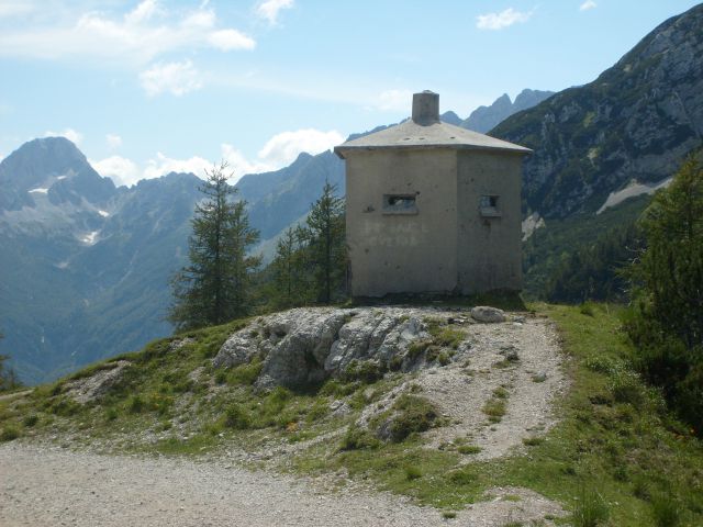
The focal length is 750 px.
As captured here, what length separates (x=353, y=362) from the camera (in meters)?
19.1

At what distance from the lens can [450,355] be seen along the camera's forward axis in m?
17.6

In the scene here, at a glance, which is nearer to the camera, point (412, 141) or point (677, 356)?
point (677, 356)

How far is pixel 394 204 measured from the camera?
23.9 metres

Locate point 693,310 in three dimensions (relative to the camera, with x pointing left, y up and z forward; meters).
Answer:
(-7.91, -1.08, 17.42)

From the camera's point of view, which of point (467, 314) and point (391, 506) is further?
point (467, 314)

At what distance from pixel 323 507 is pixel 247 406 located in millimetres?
7742

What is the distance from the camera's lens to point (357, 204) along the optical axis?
24.1 m

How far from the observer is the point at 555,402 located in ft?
48.0

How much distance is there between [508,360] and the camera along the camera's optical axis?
669 inches

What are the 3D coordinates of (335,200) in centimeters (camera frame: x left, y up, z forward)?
(77, 307, 3659)

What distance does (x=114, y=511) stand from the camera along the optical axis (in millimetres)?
12859

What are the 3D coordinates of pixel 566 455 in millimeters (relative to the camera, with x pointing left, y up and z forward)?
(-3586, -3201, 12578)

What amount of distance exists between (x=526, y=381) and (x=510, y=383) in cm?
36

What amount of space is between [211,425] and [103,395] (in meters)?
5.06

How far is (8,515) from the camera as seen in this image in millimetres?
13562

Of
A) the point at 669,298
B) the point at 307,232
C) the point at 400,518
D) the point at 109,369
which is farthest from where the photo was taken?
the point at 307,232

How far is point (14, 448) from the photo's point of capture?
1930cm

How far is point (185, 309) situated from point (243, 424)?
18512 millimetres

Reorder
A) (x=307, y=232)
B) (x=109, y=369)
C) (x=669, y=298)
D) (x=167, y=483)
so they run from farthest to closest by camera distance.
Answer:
(x=307, y=232), (x=109, y=369), (x=669, y=298), (x=167, y=483)

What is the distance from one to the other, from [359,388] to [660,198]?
14973mm

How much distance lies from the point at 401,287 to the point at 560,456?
1147 centimetres

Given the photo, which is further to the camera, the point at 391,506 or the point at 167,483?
the point at 167,483
